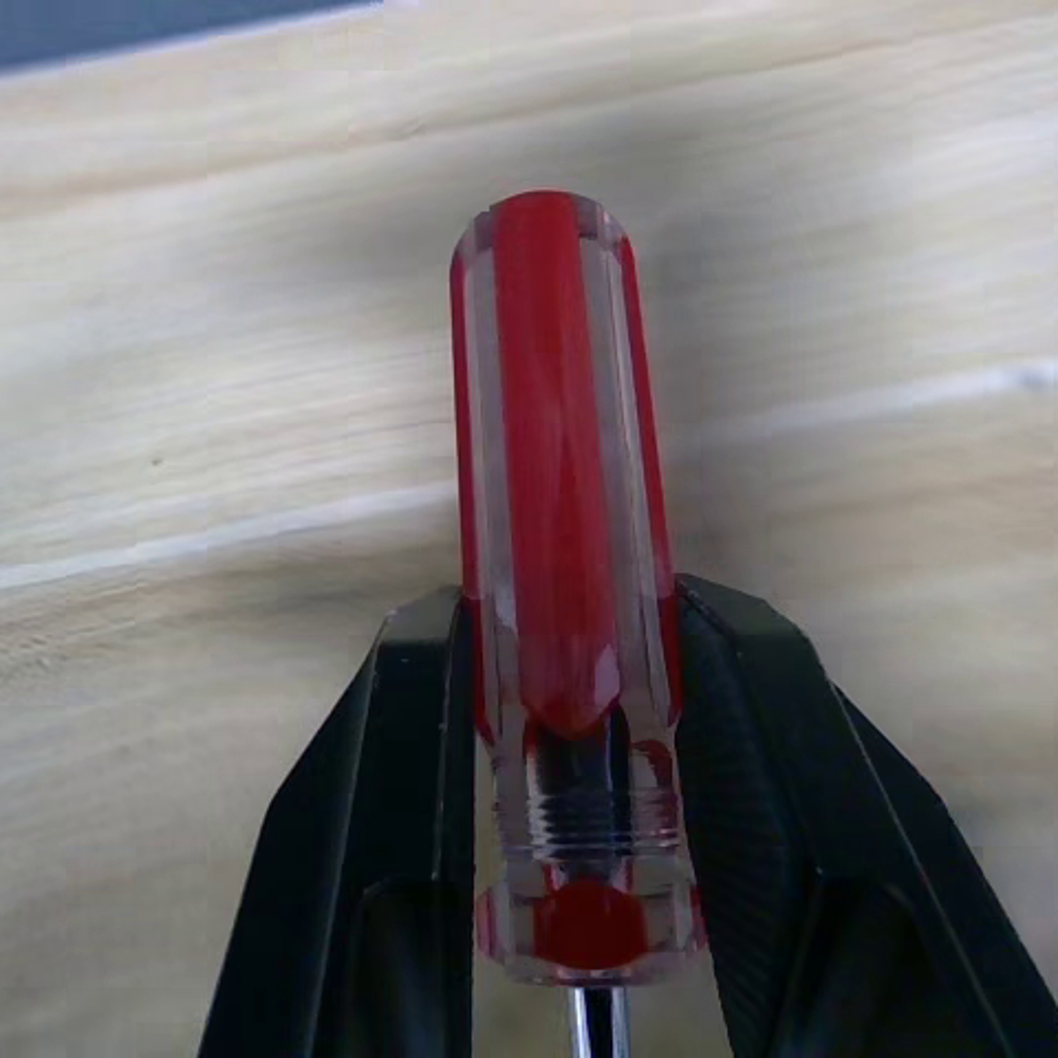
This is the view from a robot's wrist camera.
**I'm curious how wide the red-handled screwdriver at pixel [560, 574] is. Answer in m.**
Best guess: 0.023 m.

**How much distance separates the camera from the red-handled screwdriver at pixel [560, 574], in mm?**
89 mm, roughly.

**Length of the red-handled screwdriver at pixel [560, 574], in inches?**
About 3.3 in, I think.

